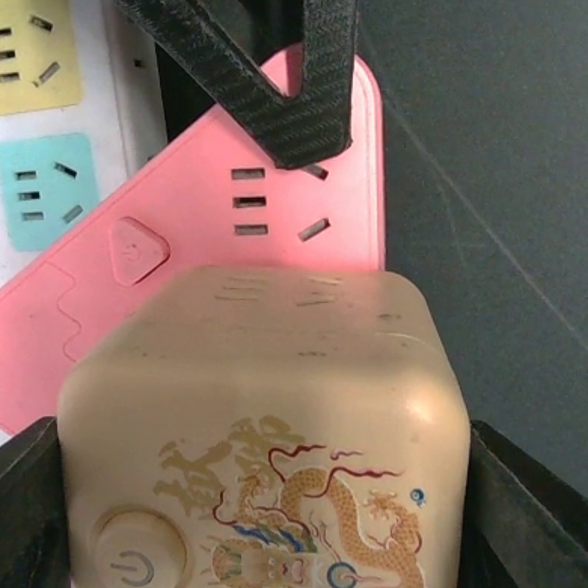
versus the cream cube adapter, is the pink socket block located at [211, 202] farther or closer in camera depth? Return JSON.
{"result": "farther"}
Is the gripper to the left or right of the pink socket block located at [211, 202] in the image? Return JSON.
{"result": "right"}
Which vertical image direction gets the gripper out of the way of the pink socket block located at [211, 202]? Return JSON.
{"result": "down"}
